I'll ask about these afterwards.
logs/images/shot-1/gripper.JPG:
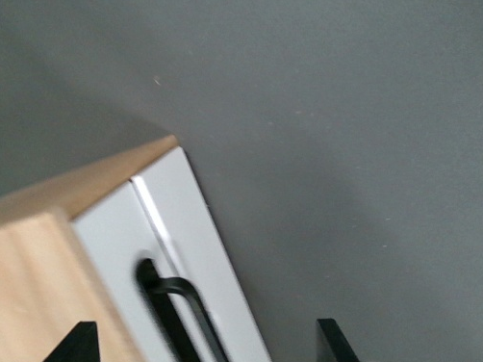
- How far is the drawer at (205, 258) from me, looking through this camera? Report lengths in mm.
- 373 mm
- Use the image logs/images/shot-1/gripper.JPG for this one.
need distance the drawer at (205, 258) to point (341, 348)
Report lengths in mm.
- 262 mm
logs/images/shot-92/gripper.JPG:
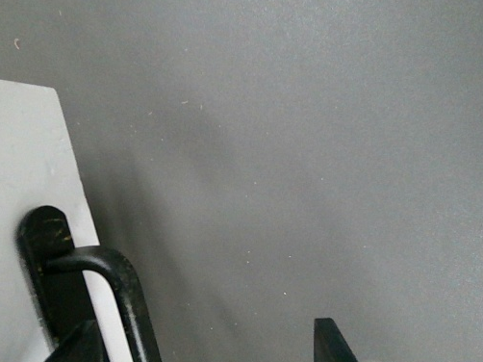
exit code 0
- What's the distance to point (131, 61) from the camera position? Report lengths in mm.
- 296 mm
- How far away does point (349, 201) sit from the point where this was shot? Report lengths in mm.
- 286 mm
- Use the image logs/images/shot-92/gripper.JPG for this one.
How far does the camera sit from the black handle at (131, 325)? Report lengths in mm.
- 146 mm
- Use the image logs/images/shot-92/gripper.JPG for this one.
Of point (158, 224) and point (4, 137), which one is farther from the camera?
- point (158, 224)
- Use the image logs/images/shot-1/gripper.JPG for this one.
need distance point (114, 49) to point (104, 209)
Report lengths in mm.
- 209 mm
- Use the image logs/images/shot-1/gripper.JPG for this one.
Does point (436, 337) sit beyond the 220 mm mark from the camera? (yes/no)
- yes
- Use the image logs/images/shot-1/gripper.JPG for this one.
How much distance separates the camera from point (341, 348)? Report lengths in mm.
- 121 mm
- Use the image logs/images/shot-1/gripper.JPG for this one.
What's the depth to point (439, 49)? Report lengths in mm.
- 338 mm
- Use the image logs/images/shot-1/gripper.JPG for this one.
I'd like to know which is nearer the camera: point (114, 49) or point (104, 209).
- point (104, 209)
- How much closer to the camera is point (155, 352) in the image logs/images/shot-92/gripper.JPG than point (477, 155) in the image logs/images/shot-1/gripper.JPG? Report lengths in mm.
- 206 mm
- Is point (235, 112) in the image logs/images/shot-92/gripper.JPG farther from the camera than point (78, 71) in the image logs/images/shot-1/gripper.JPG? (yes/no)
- no
